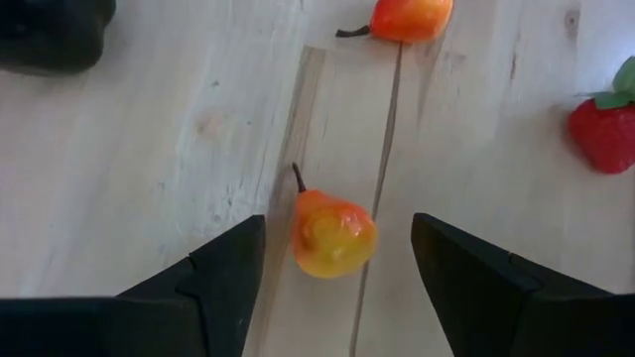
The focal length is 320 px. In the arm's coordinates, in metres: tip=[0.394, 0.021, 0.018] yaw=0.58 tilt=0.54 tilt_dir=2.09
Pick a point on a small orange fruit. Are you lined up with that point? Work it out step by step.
Small orange fruit: at (332, 235)
Going straight down, the gripper lands at: (346, 232)
Gap right in the image ≈ -0.004 m
Gap up in the image ≈ -0.001 m
Image right, in the arm's axes = (cos(yaw), sin(yaw)) = (cos(0.58), sin(0.58)) = (0.836, 0.548)
Image up, in the arm's axes = (-sin(yaw), cos(yaw)) = (-0.548, 0.836)
Move = gap right × image right + gap up × image up = -0.004 × (0.836, 0.548) + (-0.001) × (-0.548, 0.836) = (-0.003, -0.003) m
Target = tip + move = (0.394, 0.021) + (-0.003, -0.003) = (0.391, 0.018) m
Distance to move = √((-0.003)² + (-0.003)²) = 0.004 m
Lined up (within 0.02 m)? 0.004 < 0.02, so yes
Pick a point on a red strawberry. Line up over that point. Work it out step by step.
Red strawberry: at (602, 133)
Going straight down, the gripper lands at: (346, 232)
Gap right in the image ≈ 0.111 m
Gap up in the image ≈ 0.041 m
Image right, in the arm's axes = (cos(yaw), sin(yaw)) = (cos(0.58), sin(0.58)) = (0.836, 0.548)
Image up, in the arm's axes = (-sin(yaw), cos(yaw)) = (-0.548, 0.836)
Move = gap right × image right + gap up × image up = 0.111 × (0.836, 0.548) + 0.041 × (-0.548, 0.836) = (0.070, 0.095) m
Target = tip + move = (0.394, 0.021) + (0.070, 0.095) = (0.464, 0.116) m
Distance to move = √(0.070² + 0.095²) = 0.118 m
Lined up already (within 0.02 m)? 0.118 ≥ 0.02, so no
